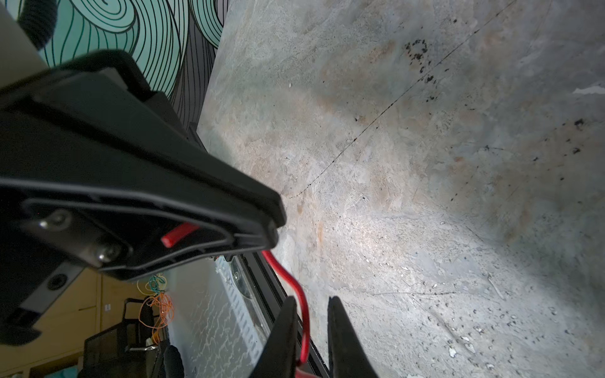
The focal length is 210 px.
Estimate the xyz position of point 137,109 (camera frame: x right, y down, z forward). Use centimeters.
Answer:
(-5.6, -2.3, 6.8)

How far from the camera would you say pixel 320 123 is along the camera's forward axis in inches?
9.91

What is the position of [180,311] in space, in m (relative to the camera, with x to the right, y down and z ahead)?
(-0.340, 0.303, 0.549)

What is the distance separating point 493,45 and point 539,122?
0.191ft

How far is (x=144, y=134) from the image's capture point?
0.207ft

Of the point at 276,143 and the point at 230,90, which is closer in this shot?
the point at 276,143

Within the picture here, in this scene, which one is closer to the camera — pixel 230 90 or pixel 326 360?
pixel 326 360

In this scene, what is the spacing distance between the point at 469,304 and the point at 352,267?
0.09 metres

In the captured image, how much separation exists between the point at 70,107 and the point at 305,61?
0.26 m

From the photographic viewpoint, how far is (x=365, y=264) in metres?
0.20

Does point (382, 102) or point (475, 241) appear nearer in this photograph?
point (475, 241)

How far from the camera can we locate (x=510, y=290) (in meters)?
0.13

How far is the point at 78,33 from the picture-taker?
0.41 m

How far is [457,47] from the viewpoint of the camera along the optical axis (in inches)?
6.29

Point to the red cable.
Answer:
[304,309]

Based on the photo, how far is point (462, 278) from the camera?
5.86 inches

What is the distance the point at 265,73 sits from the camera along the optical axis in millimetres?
343

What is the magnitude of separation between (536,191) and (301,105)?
9.24 inches
